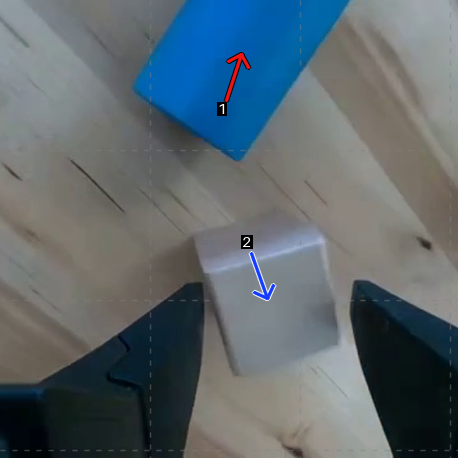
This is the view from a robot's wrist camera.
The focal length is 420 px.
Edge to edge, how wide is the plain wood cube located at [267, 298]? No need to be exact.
28 millimetres
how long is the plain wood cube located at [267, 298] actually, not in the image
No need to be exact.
Approximately 40 millimetres.
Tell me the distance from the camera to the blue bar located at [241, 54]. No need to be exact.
The depth is 84 millimetres.
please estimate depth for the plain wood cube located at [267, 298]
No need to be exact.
99 millimetres.
